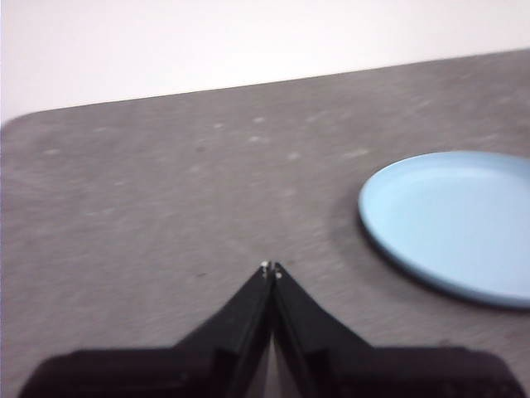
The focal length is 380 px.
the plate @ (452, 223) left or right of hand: right
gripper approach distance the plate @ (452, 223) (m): 0.196
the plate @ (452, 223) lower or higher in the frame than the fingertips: higher
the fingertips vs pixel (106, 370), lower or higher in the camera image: higher
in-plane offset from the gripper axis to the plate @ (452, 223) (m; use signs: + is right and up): 0.157, -0.064
